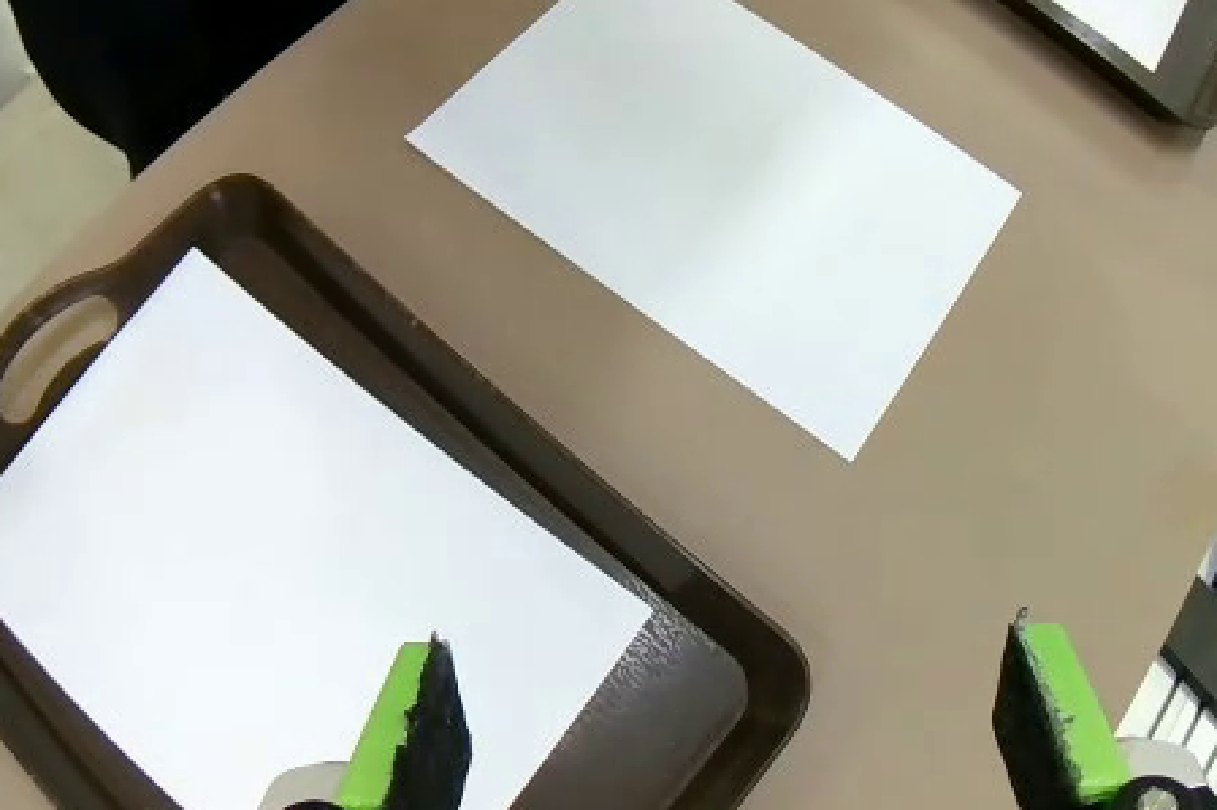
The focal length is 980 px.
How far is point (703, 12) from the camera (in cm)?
58.6
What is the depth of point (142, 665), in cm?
38.5
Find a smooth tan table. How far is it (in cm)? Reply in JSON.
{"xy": [1063, 426], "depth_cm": 51.8}
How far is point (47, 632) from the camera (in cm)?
38.0
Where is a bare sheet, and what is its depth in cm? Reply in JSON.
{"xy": [725, 190], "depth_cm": 53.8}
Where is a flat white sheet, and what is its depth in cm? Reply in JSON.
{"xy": [275, 556], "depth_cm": 41.8}
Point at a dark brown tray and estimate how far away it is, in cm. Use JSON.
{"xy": [695, 684], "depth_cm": 43.0}
